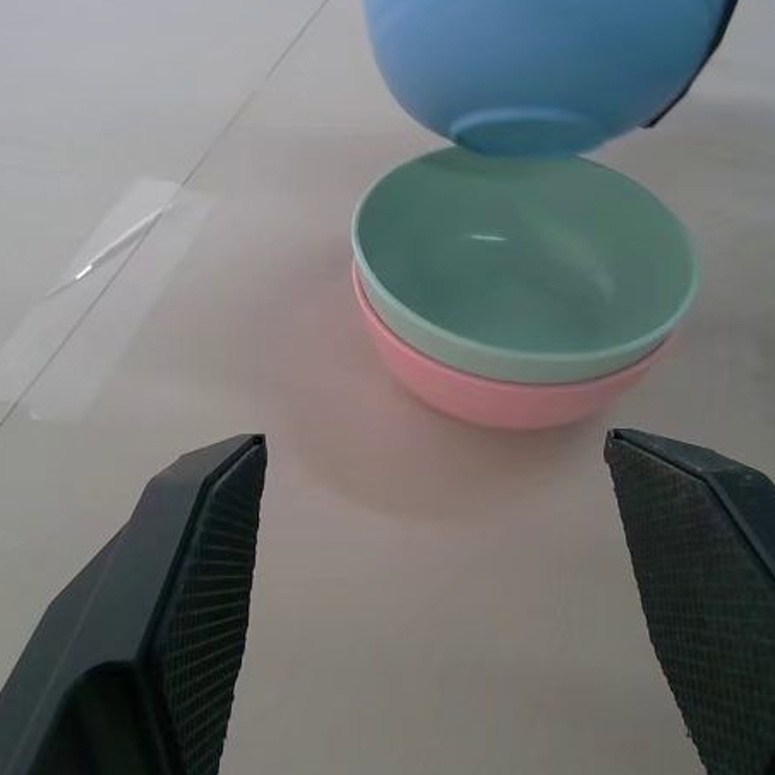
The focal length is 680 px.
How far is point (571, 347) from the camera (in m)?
0.297
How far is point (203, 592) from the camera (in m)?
0.070
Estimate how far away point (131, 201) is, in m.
0.393
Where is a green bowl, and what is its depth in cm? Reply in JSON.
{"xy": [518, 271], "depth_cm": 32.4}
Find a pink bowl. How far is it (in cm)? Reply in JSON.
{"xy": [487, 402], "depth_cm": 23.9}
